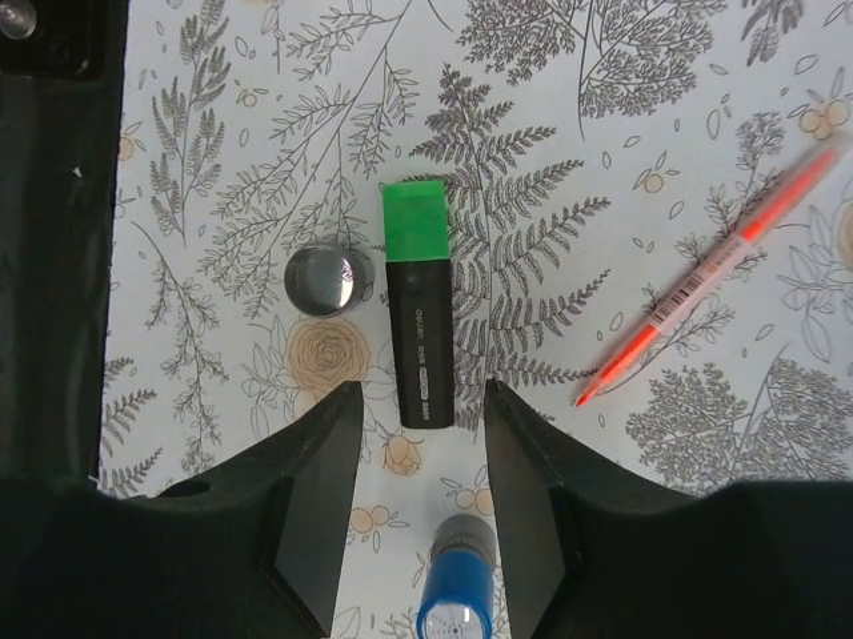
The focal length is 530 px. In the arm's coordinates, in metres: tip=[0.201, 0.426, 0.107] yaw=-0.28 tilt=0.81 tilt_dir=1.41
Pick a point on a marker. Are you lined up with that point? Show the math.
Marker: at (739, 245)
Going straight down, the gripper lands at: (445, 358)
Offset right in the picture ~ 0.116 m
Offset up in the picture ~ 0.047 m
Picture right, in the arm's axes = (cos(yaw), sin(yaw)) = (cos(-0.28), sin(-0.28)) = (0.961, -0.276)
Picture up, in the arm's axes = (-sin(yaw), cos(yaw)) = (0.276, 0.961)
Move = offset right * picture right + offset up * picture up = 0.116 * (0.961, -0.276) + 0.047 * (0.276, 0.961) = (0.124, 0.013) m
New position = tip + move = (0.201, 0.426) + (0.124, 0.013) = (0.325, 0.439) m
Distance to move = sqrt(0.124**2 + 0.013**2) = 0.125 m
Lined up (within 0.02 m)? 0.125 >= 0.02, so no
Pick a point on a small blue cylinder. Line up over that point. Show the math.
Small blue cylinder: at (460, 573)
Going straight down, the gripper lands at: (445, 358)
Offset right in the picture ~ 0.009 m
Offset up in the picture ~ -0.079 m
Picture right, in the arm's axes = (cos(yaw), sin(yaw)) = (cos(-0.28), sin(-0.28)) = (0.961, -0.276)
Picture up, in the arm's axes = (-sin(yaw), cos(yaw)) = (0.276, 0.961)
Move = offset right * picture right + offset up * picture up = 0.009 * (0.961, -0.276) + (-0.079) * (0.276, 0.961) = (-0.013, -0.078) m
New position = tip + move = (0.201, 0.426) + (-0.013, -0.078) = (0.188, 0.348) m
Distance to move = sqrt((-0.013)**2 + (-0.078)**2) = 0.079 m
Lined up already (within 0.02 m)? 0.079 >= 0.02, so no
